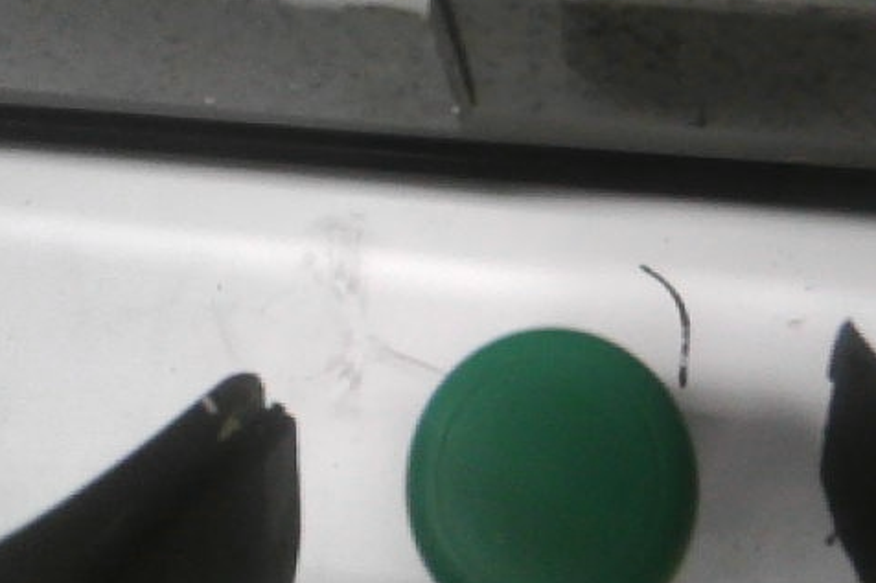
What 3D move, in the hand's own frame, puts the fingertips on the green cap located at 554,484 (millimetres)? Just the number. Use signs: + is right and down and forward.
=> [0, 7, -1]
